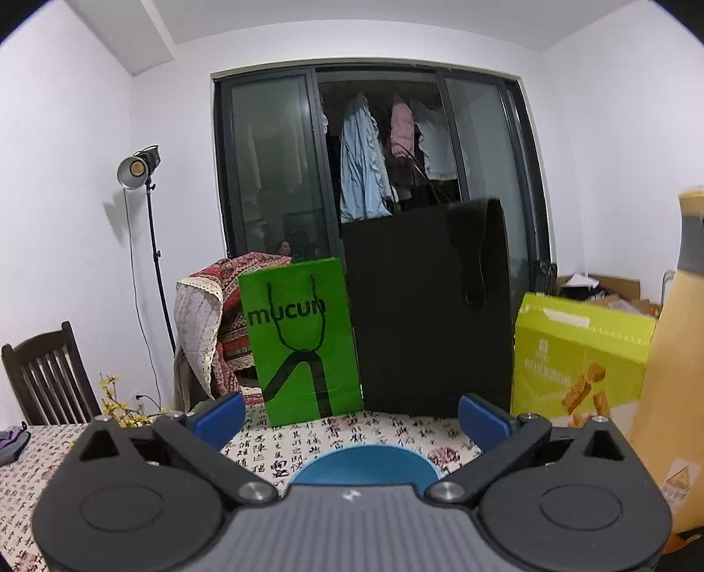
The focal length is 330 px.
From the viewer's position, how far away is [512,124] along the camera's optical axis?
6.978 feet

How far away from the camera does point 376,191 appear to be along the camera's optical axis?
2560 mm

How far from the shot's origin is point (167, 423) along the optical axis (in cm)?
8.0

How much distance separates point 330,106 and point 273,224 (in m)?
1.27

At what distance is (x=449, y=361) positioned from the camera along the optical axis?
1.615ft

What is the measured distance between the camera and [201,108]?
64.94 inches

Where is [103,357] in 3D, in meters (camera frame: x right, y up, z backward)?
(-1.229, -0.198, -1.256)

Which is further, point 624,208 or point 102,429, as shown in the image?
point 624,208

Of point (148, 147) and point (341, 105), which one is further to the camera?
point (341, 105)

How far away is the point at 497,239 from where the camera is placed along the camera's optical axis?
1.359 ft

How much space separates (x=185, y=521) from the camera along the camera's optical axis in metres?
0.04

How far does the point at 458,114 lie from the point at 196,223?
2042 millimetres

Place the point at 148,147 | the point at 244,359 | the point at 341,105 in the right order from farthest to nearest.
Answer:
1. the point at 341,105
2. the point at 148,147
3. the point at 244,359

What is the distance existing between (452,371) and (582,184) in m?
2.69

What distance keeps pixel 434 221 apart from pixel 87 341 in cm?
154.1

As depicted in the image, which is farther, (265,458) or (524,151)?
(524,151)

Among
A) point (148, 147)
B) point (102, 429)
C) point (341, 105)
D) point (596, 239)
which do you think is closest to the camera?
point (102, 429)

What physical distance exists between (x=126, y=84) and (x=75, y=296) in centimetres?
156.7

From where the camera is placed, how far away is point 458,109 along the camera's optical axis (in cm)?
206.9

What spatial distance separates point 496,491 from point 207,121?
90.14 inches

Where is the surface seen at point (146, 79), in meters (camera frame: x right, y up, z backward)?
(-1.463, 1.684, -1.497)

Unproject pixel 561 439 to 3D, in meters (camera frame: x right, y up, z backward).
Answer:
(0.059, -0.034, -0.074)

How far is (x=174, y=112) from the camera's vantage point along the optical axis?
1.61 meters
